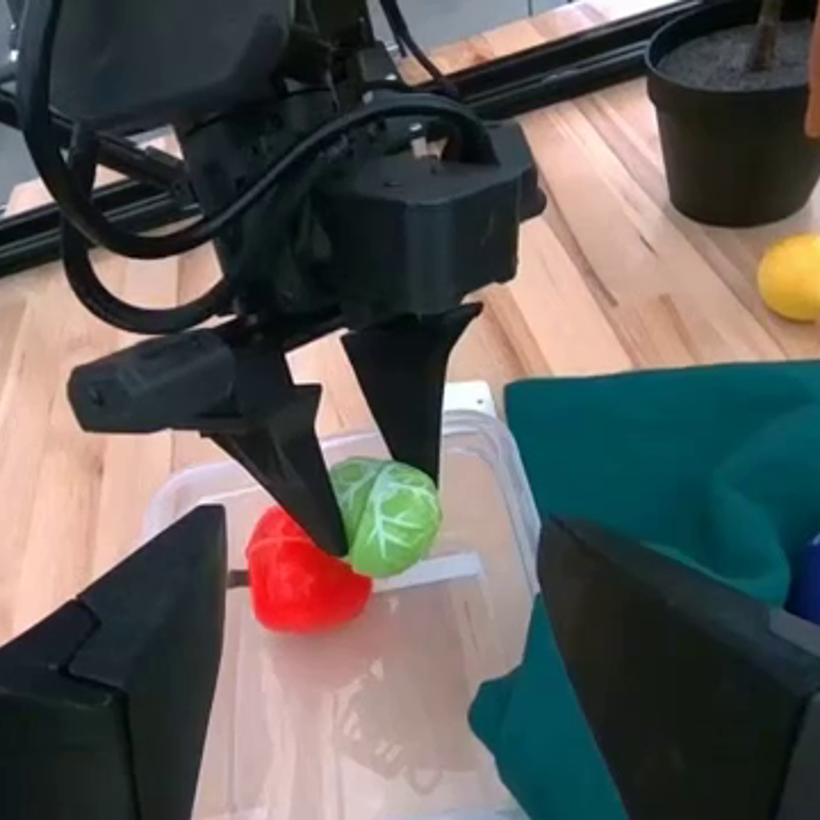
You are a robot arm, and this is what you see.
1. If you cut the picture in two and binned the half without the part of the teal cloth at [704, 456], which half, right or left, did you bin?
left
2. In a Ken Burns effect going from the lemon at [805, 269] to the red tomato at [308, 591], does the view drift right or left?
left
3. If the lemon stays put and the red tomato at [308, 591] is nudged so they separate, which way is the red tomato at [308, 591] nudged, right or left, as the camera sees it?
left
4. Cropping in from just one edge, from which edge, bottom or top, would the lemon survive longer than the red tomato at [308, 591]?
bottom
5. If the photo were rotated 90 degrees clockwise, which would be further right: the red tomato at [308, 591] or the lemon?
the lemon
